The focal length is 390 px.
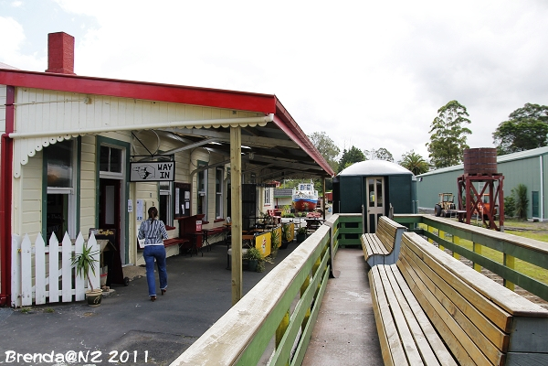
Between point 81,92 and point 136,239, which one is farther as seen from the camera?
point 136,239

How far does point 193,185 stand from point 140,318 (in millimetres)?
6759

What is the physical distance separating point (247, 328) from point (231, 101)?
4.07 metres

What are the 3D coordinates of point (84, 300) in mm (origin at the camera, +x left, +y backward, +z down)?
(3026, -6297, 1874)

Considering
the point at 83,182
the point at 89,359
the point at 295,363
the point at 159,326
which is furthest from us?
the point at 83,182

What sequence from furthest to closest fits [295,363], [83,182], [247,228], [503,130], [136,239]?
[503,130], [247,228], [136,239], [83,182], [295,363]

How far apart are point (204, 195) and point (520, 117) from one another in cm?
7957

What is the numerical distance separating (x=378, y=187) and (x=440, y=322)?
9.28m

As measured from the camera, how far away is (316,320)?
14.1ft

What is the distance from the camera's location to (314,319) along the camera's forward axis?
4004 mm

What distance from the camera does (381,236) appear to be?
7801 mm

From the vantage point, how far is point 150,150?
31.4ft

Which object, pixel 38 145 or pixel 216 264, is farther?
pixel 216 264

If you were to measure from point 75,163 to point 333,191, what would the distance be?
7564mm

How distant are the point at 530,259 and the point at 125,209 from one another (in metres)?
7.46

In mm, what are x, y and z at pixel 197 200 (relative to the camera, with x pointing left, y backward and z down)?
(2384, -12328, 557)

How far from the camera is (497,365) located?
5.46 ft

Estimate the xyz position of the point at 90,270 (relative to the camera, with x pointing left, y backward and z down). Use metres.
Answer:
(2.88, -6.21, 1.37)

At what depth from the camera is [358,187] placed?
11.6m

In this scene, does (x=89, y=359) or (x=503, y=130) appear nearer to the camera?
(x=89, y=359)

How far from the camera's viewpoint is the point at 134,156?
880 centimetres

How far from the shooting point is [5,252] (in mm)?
5906

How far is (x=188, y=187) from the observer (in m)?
11.6
